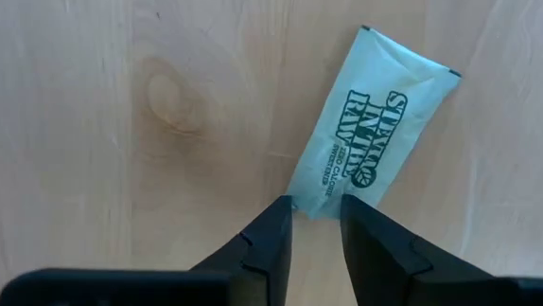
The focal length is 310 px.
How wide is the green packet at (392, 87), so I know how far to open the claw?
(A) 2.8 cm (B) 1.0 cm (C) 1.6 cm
A

